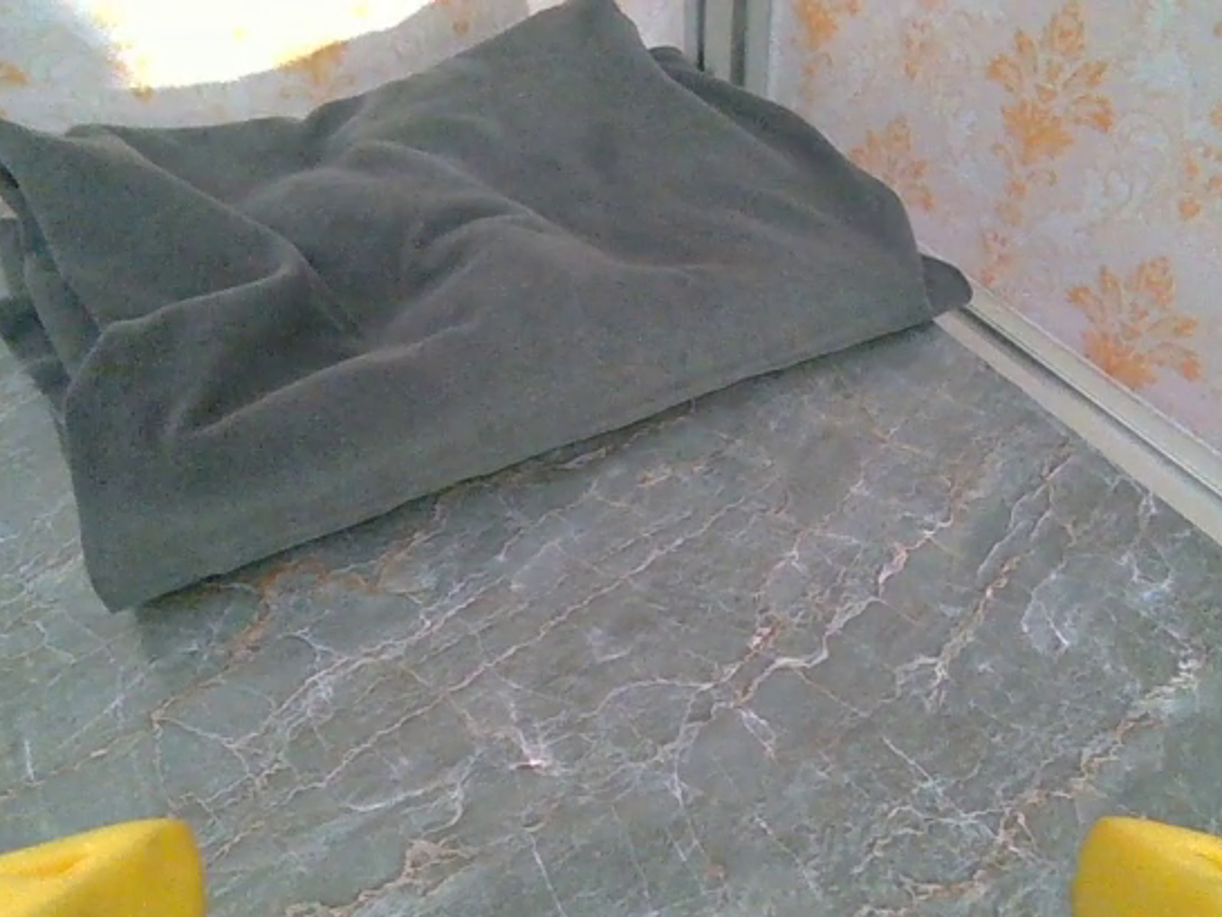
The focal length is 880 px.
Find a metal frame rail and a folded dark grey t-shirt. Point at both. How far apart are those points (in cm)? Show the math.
Metal frame rail: pixel (1169, 449), depth ~ 24.3 cm
Folded dark grey t-shirt: pixel (427, 270), depth ~ 24.8 cm
Offset in the image plane ~ 21.4 cm
Depth offset = 24.8 - 24.3 = 0.5 cm
Total distance = sqrt(offset in the image plane**2 + depth offset**2) = sqrt(21.4**2 + 0.5**2) = 21.4 cm
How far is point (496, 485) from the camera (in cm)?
23.2
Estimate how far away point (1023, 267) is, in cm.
35.2
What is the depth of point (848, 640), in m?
0.20
